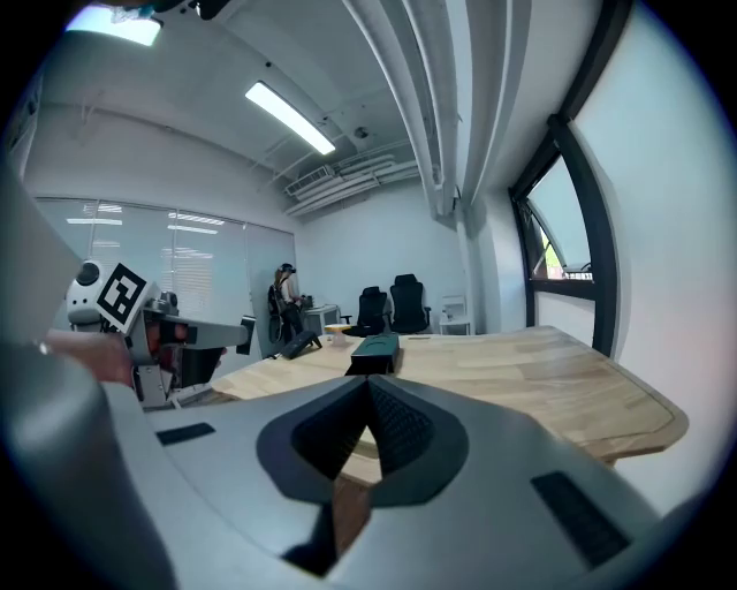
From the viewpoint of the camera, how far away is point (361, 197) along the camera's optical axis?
3.127 meters

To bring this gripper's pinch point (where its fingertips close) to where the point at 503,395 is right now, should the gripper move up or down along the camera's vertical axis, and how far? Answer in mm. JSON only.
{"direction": "down", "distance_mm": 204}

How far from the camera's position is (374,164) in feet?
8.134

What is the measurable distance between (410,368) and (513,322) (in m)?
1.451

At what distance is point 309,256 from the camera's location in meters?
3.585

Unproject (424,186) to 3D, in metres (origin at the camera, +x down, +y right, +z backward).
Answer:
(-1.113, 0.585, -1.645)

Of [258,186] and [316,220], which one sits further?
[316,220]

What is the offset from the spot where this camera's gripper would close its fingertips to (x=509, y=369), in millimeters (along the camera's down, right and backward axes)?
(189, 438, -317)

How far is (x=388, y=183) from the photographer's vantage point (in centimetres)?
290.3

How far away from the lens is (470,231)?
7.543ft

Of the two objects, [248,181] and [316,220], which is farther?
[316,220]

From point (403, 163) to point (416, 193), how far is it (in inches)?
21.54

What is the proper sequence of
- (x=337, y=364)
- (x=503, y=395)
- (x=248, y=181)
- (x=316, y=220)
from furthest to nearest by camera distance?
(x=316, y=220) → (x=248, y=181) → (x=337, y=364) → (x=503, y=395)

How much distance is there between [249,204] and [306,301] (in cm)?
205.5

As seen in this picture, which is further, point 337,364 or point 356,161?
point 356,161

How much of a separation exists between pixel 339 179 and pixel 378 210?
0.876 meters

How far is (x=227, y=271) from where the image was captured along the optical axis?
7.383 ft

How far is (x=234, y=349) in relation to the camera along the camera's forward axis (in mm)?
2193

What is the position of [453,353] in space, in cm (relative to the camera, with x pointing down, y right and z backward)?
(25.1, 33.7, -63.8)

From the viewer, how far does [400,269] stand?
290.1cm

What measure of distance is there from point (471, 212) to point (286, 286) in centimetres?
303.3

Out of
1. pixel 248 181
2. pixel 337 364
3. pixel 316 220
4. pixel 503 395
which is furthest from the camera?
pixel 316 220

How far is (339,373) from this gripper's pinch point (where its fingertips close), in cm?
58.0

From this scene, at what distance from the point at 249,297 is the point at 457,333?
11.454ft

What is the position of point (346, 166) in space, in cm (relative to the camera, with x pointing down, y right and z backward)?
(-216.1, -40.4, -264.1)

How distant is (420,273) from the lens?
2781mm

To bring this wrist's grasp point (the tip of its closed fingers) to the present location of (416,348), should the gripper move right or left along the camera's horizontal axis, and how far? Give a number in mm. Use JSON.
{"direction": "right", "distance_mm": 223}
